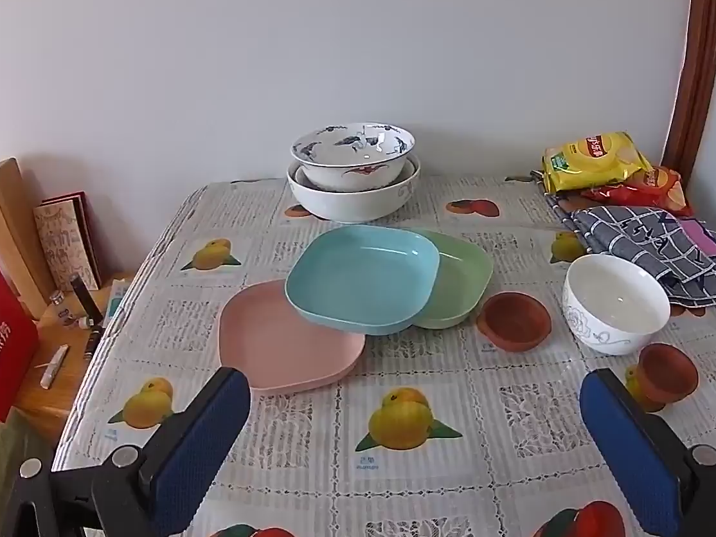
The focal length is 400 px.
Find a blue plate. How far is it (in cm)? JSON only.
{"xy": [363, 277], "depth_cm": 41.3}
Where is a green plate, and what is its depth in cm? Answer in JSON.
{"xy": [466, 268], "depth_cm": 46.8}
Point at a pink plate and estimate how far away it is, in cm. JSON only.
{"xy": [285, 352], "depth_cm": 36.1}
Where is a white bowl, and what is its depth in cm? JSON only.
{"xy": [613, 303], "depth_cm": 40.9}
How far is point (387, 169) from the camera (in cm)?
51.2
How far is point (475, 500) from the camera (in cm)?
25.8
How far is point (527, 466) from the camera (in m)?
0.281
